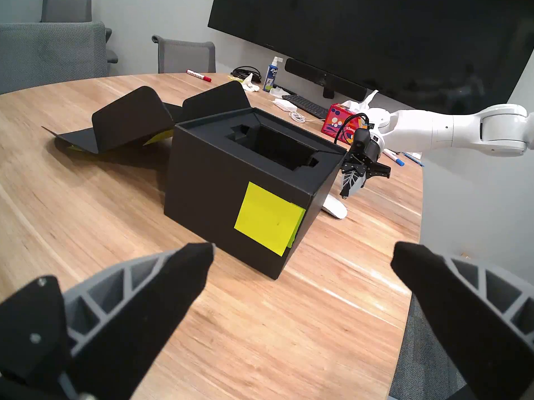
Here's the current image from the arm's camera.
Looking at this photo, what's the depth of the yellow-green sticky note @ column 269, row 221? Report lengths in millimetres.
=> Close to 349mm.
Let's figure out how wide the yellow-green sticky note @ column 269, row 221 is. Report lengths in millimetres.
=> I'd say 80mm.
